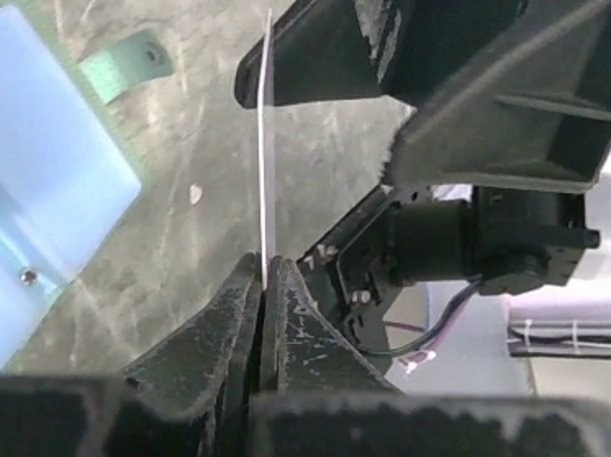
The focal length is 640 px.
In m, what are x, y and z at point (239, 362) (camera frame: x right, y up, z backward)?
(-0.009, -0.018, -0.089)

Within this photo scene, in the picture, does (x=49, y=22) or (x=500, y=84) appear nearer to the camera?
(x=500, y=84)

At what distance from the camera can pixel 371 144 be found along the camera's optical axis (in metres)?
0.524

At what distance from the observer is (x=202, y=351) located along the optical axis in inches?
3.57

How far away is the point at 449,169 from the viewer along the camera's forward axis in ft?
0.542

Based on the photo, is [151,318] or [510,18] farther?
[151,318]

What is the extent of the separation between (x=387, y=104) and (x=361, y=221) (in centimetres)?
13.3

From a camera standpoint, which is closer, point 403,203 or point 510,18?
point 510,18

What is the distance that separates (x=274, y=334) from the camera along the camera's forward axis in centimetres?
9.9

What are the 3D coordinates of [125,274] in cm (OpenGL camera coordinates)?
(-8.2, -2.1, -29.1)

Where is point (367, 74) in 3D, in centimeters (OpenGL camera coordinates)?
(2.2, 5.4, -22.2)

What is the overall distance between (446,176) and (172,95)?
200 millimetres

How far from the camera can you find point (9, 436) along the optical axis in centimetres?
3.2

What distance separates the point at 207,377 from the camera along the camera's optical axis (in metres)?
0.080

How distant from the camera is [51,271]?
0.251 m

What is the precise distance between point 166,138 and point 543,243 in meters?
0.249

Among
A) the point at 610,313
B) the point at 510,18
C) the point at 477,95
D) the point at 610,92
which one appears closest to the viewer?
the point at 477,95

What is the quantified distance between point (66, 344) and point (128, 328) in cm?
3.4

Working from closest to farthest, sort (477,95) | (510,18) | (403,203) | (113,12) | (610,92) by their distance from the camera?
(477,95) < (610,92) < (510,18) < (113,12) < (403,203)

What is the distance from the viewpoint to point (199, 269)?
33.3 cm

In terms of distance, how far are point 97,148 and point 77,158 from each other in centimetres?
1.2

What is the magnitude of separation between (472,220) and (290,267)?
1.149 ft

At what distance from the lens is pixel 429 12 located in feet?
0.727
